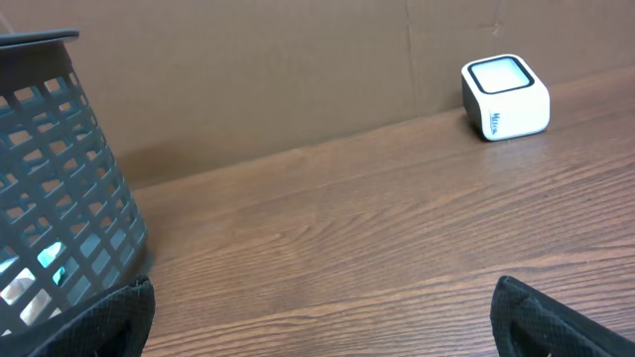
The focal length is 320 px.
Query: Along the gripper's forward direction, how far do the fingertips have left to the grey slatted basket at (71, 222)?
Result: 172 millimetres.
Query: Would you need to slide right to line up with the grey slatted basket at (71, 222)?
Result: No.
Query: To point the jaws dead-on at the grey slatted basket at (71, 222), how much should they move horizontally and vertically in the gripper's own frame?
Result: 224 millimetres left and 91 millimetres down.
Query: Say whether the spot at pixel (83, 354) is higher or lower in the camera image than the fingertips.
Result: Lower.
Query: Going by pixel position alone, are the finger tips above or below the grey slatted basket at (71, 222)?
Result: Below.
